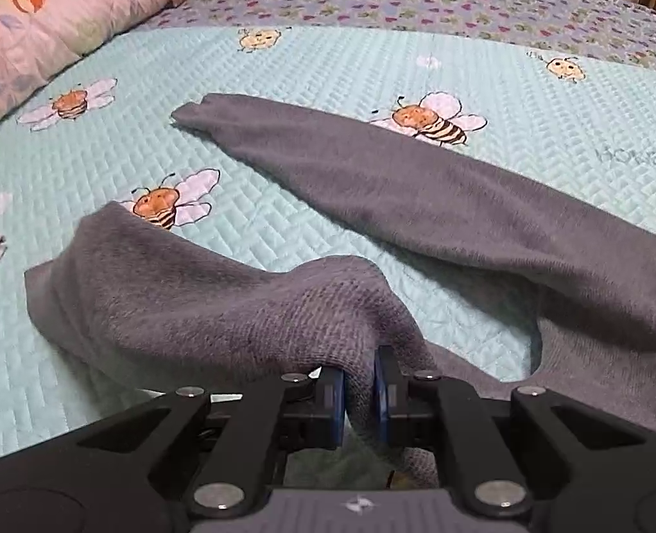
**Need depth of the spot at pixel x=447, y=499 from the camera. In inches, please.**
Maybe 2.4 inches.

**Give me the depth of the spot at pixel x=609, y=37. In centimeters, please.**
Roughly 89.5 centimeters.

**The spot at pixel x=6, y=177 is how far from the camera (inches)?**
Roughly 20.9 inches.

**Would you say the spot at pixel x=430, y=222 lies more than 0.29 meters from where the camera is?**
yes

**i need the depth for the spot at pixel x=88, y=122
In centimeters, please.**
Roughly 62.7 centimeters from the viewpoint.

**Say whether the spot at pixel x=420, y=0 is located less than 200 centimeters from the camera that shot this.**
yes

